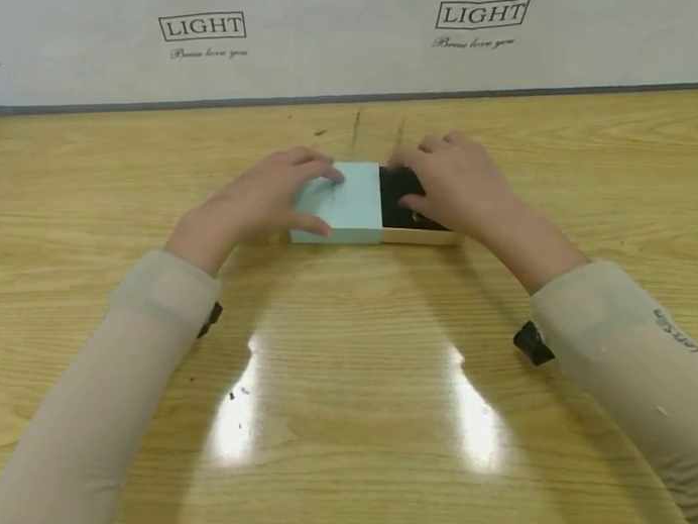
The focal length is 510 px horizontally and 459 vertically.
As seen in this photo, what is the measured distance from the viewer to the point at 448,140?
491 millimetres

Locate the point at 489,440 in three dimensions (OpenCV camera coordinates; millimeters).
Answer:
(111, 160, 444)

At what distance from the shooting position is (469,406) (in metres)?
0.45

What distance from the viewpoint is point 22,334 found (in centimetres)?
45.6

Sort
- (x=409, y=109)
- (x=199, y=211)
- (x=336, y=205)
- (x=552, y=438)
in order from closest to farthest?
(x=199, y=211) < (x=552, y=438) < (x=336, y=205) < (x=409, y=109)

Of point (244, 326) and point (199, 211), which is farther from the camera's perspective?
point (244, 326)

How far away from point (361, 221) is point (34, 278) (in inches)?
13.57

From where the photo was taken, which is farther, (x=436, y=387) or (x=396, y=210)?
(x=396, y=210)

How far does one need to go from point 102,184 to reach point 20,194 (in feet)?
0.32

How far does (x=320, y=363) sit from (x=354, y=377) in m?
0.03

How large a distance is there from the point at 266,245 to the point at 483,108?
325 mm

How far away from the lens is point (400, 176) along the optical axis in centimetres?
52.8

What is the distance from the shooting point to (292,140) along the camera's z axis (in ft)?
1.94

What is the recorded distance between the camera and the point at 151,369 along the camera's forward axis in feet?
1.06

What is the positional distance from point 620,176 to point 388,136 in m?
0.25

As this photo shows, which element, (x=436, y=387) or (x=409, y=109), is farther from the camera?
(x=409, y=109)

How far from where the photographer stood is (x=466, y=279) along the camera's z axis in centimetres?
51.8

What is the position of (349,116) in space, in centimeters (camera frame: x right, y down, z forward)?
(0.0, -19.6, 61.1)

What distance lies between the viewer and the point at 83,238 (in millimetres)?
513

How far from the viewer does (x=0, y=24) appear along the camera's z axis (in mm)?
479

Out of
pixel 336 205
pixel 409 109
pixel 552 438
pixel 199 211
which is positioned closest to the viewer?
pixel 199 211

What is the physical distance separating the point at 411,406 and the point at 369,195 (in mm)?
221

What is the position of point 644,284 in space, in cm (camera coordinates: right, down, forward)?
(27.0, 2.2, 52.0)
